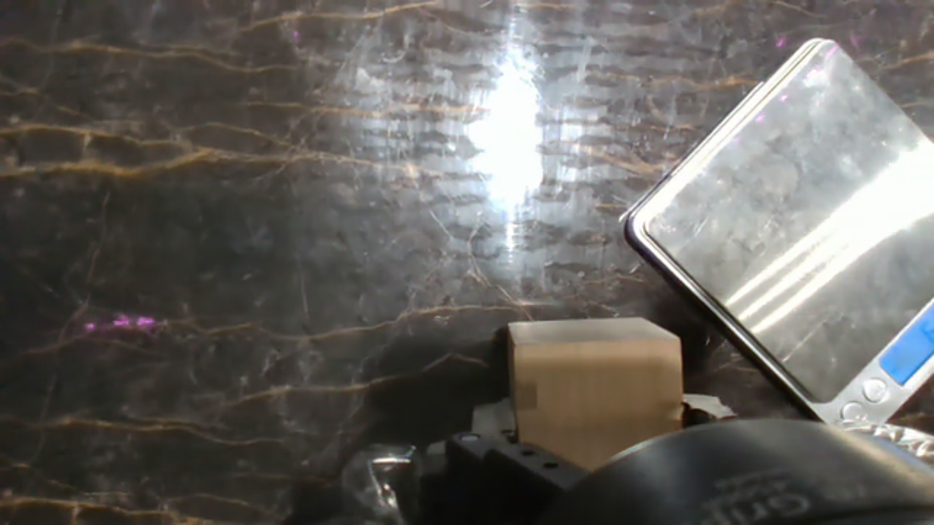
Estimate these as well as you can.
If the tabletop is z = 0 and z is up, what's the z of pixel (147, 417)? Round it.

~0 in

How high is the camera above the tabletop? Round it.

~10 in

